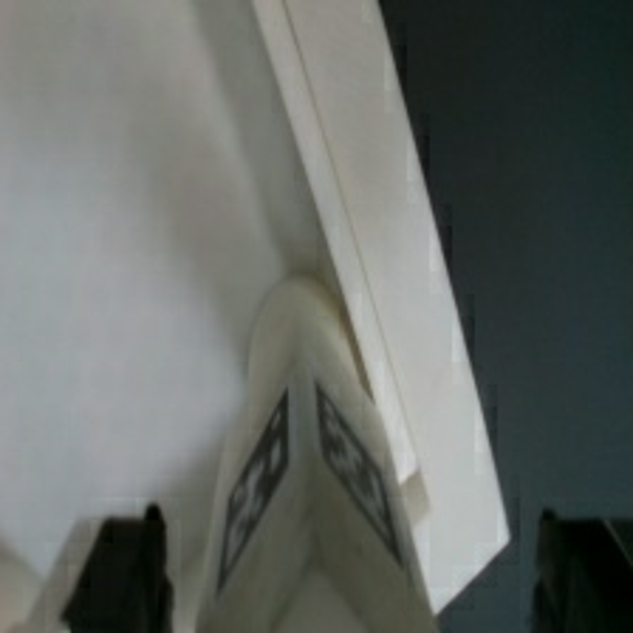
From the lens, point column 148, row 235 is about 14.3 centimetres away.
Taking depth into account, point column 552, row 55 and point column 193, row 439 are 14.2 centimetres apart.
Point column 74, row 315 is at a depth of 14.4 centimetres.
The 3D distance between point column 74, row 315 and point column 241, row 38 comes to 7.3 centimetres.
The picture puts point column 478, row 114 at a depth of 14.9 centimetres.
Point column 241, row 38 appears at a camera distance of 13.6 centimetres.
